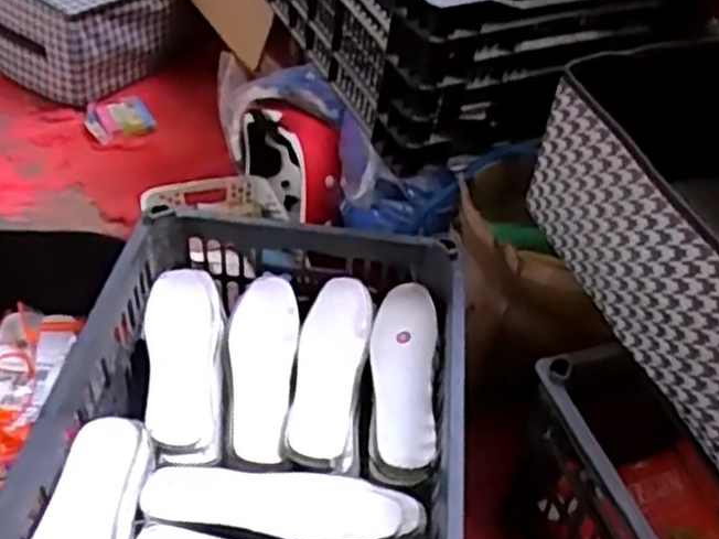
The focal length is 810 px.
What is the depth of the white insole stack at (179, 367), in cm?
81.4
